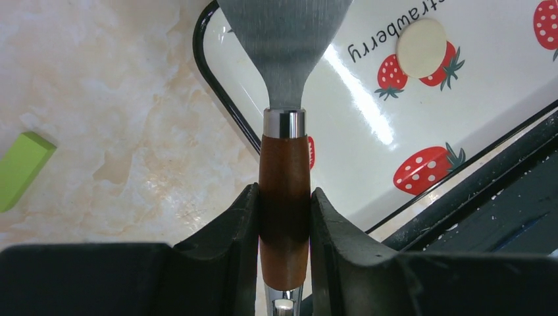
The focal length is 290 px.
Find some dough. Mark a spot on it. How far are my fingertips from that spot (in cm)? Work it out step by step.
Where the fingertips would meet: at (283, 195), depth: about 14.9 cm
Dough: at (421, 43), depth: about 27.4 cm
Forward = object depth - fingertip depth = 27.4 - 14.9 = 12.5 cm
Right of the fingertips: about 13.4 cm
Down from the fingertips: about -13.1 cm
Distance = sqrt(forward^2 + right^2 + down^2) = sqrt(12.5^2 + 13.4^2 + (-13.1)^2) = 22.5 cm
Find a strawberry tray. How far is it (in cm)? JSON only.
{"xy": [400, 128], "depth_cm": 29.4}
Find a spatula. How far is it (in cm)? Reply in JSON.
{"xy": [283, 29], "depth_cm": 10.5}
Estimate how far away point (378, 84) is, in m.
0.281
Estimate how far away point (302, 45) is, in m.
0.107
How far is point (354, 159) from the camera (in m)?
0.295
